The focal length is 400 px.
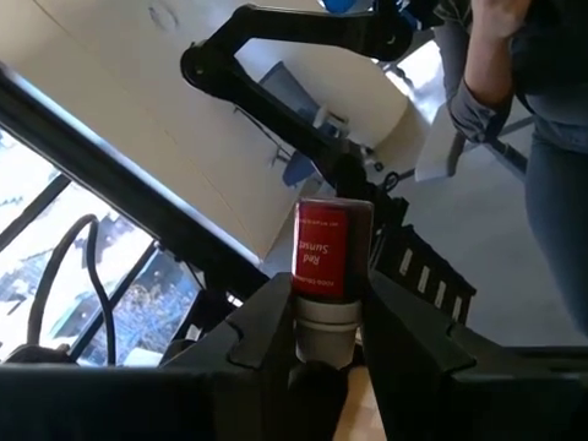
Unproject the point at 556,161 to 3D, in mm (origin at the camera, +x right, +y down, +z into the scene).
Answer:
(450, -102, 691)

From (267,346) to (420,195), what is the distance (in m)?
2.322

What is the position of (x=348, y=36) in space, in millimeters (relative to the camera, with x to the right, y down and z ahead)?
(74, -254, 550)

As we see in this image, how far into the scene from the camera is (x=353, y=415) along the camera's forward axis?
469 millimetres

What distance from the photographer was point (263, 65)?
288.2 cm

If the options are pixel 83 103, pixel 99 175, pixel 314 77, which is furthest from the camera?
pixel 314 77

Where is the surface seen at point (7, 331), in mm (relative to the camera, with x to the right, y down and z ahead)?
(-1786, 691, 2379)

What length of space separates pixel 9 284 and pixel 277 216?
1.901 metres

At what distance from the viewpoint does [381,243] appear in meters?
0.620

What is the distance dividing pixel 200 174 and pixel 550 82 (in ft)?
8.256

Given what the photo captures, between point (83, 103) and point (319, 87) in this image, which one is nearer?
point (83, 103)

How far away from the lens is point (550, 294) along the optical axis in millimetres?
1275

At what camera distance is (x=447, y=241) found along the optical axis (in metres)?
1.835

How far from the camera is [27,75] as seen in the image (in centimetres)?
228.2

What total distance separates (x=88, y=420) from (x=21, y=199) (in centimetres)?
300.6

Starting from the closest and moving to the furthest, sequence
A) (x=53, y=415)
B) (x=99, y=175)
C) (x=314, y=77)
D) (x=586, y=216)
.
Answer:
1. (x=53, y=415)
2. (x=99, y=175)
3. (x=586, y=216)
4. (x=314, y=77)

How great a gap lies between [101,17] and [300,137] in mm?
2473

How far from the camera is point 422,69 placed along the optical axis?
11.495 ft

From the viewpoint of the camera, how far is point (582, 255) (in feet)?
2.183

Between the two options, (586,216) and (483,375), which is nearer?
(483,375)

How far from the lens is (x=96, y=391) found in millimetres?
35

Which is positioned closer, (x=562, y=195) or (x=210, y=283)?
(x=210, y=283)

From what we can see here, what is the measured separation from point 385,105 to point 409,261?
2709 mm
